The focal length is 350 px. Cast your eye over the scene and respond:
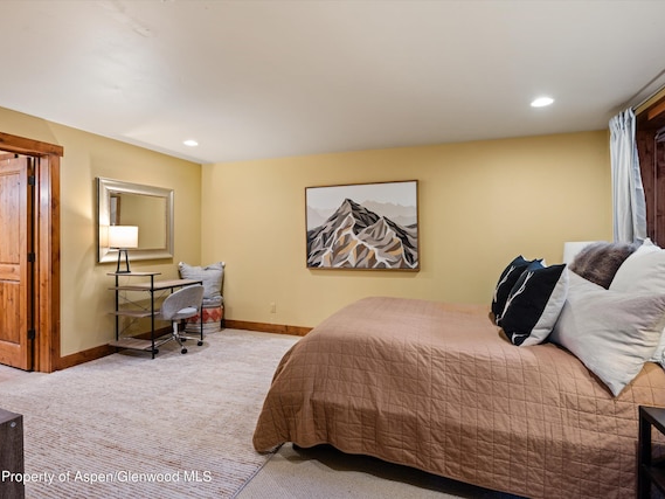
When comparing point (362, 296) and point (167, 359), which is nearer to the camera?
point (167, 359)

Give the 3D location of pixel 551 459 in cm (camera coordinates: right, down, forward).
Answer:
(94, 90, 153)

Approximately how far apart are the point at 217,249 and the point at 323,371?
369 centimetres

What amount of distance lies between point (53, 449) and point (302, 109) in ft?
9.63

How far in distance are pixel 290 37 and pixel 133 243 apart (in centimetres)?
291

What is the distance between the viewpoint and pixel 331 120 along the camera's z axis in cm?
336

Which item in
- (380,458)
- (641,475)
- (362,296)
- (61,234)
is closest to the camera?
(641,475)

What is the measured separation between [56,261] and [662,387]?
14.6 feet

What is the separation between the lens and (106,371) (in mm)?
3378

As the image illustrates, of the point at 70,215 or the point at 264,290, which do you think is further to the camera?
the point at 264,290

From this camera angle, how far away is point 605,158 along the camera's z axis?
3612 millimetres

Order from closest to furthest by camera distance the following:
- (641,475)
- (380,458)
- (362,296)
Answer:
(641,475) < (380,458) < (362,296)

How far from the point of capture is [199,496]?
171 centimetres

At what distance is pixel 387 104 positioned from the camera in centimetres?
297

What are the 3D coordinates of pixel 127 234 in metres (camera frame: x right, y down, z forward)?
(-2.21, -0.16, 3.81)

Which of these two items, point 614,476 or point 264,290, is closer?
point 614,476

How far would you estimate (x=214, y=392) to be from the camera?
2895mm

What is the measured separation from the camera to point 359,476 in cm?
186

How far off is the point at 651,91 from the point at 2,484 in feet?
13.9

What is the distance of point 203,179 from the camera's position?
206 inches

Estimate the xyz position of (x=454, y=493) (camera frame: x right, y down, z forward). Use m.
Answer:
(0.59, 1.19, 1.74)

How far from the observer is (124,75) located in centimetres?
242

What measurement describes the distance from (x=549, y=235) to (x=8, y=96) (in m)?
5.06
